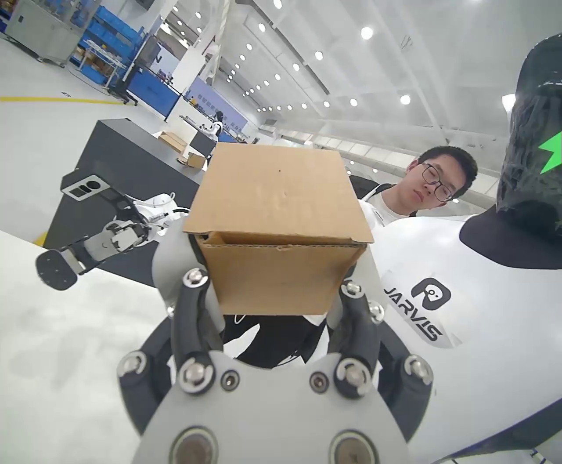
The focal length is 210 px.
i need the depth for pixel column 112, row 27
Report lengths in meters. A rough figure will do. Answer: 4.57 m, roughly.
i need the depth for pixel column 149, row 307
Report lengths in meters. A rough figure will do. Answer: 0.60 m, roughly.
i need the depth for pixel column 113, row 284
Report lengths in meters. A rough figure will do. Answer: 0.58 m, roughly.
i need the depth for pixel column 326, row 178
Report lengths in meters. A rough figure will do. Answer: 0.12 m, roughly.
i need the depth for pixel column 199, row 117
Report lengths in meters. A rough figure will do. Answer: 5.50 m, roughly.
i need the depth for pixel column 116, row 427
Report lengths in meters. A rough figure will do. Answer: 0.35 m, roughly.
